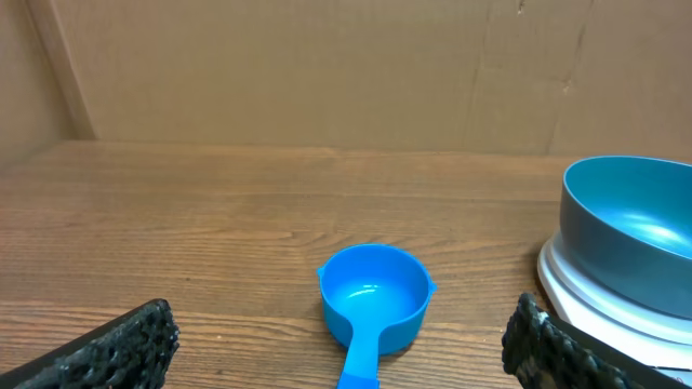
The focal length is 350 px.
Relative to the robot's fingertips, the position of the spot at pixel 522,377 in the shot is lower.
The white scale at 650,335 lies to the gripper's right.
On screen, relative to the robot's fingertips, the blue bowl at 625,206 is higher.
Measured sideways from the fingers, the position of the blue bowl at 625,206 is 0.280 m right.
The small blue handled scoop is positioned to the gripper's right.
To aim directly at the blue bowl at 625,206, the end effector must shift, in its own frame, down.
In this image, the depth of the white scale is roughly 0.254 m.
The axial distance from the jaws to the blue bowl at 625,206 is 0.238 m.
